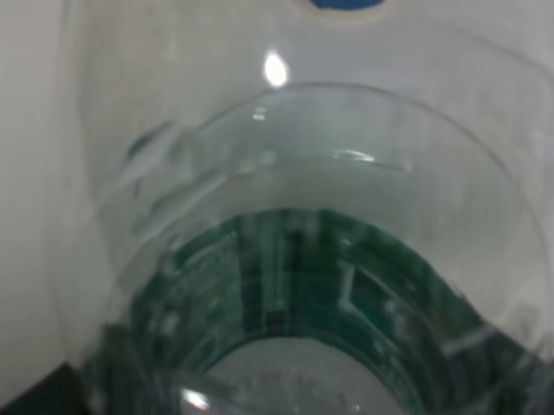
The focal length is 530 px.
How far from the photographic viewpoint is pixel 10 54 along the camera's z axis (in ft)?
0.70

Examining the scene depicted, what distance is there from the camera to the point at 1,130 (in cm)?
19.9

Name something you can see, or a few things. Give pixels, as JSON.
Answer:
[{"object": "bottle", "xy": [294, 260]}]

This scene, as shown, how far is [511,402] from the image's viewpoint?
0.316 ft

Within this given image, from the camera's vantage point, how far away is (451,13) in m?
0.28

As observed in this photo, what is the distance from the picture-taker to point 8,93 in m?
0.20
